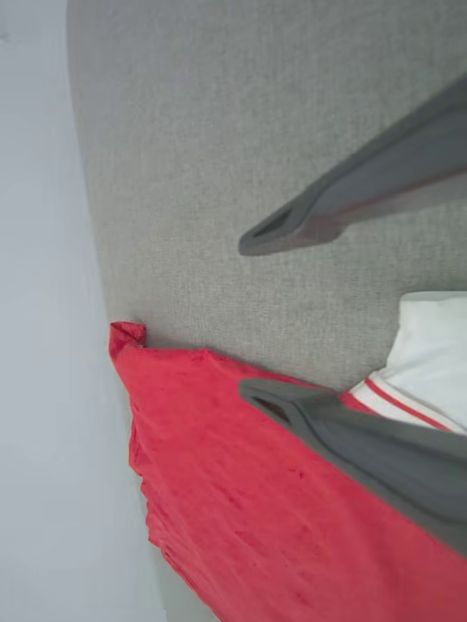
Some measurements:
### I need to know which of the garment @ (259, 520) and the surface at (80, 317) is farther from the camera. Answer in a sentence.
Comparing the surface at (80, 317) and the garment @ (259, 520), the more distant object is the surface at (80, 317).

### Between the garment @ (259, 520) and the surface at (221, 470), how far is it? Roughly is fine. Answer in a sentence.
The distance separating the surface at (221, 470) and the garment @ (259, 520) is roughly 49 millimeters.

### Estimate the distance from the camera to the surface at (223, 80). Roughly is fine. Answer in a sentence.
In camera coordinates, the surface at (223, 80) has a depth of 201 millimeters.

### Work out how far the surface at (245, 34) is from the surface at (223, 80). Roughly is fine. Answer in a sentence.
The surface at (245, 34) and the surface at (223, 80) sit about 26 millimeters from each other.

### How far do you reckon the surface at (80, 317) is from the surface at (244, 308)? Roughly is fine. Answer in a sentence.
The distance separating the surface at (80, 317) and the surface at (244, 308) is roughly 401 millimeters.

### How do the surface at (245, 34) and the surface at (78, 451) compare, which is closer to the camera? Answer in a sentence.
Out of the surface at (245, 34) and the surface at (78, 451), closest to the camera is the surface at (245, 34).

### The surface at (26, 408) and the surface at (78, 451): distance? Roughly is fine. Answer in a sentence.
The surface at (26, 408) and the surface at (78, 451) sit about 123 millimeters from each other.

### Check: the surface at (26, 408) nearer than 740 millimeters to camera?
yes

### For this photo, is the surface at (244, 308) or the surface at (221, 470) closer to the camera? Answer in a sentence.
The surface at (244, 308) and the surface at (221, 470) differ in depth, and the closer of them is the surface at (244, 308).

